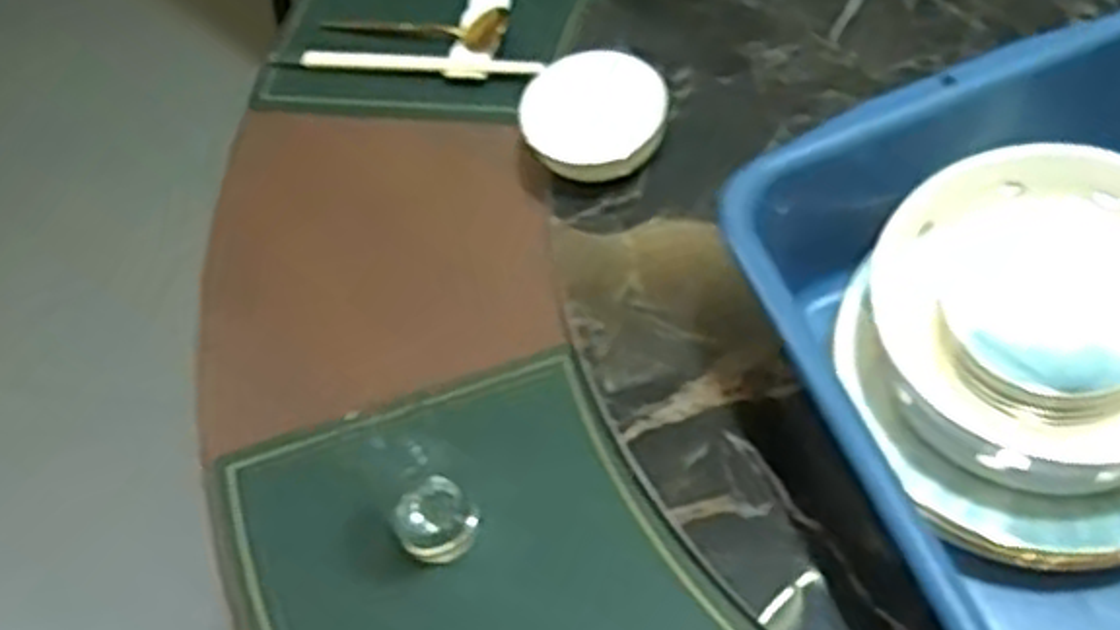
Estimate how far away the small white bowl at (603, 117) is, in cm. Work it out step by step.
Edges: (518, 117), (668, 117)
Physical size: about 12.5 cm
Size in the image = 668 - 518 = 150 px
Focal length: about 1150 px
Distance = focal length * physical size / size in the image = 1150 * 12.5 / 150 = 95.8 cm
